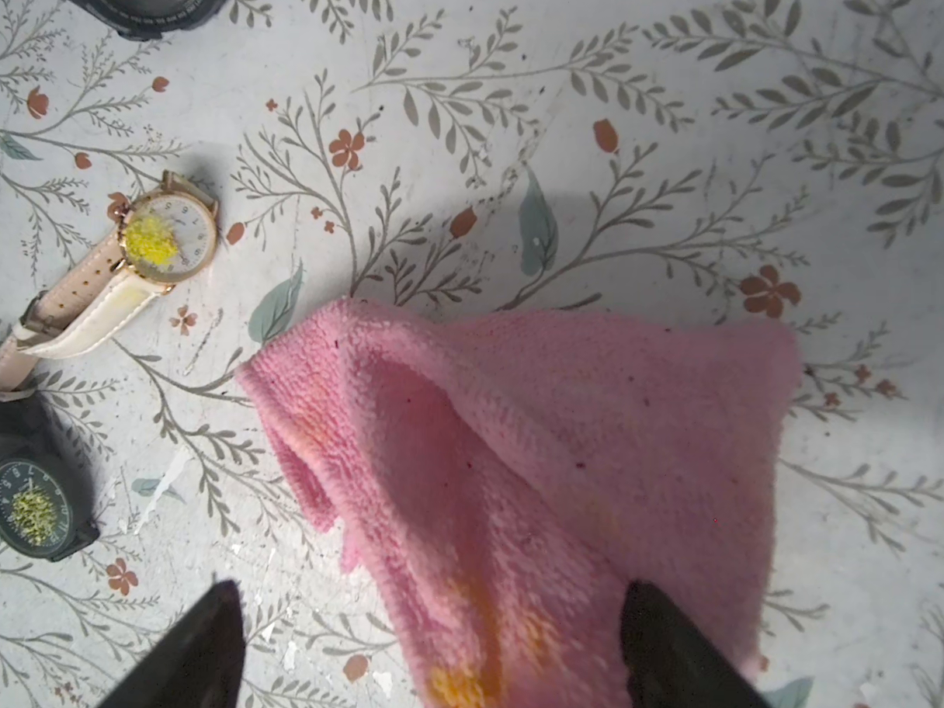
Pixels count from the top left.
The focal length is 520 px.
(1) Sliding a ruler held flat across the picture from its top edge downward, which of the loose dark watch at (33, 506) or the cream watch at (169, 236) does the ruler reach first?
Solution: the cream watch
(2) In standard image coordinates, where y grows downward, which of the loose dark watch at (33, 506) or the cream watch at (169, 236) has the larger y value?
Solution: the loose dark watch
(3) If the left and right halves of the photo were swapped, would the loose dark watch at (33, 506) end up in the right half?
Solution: yes
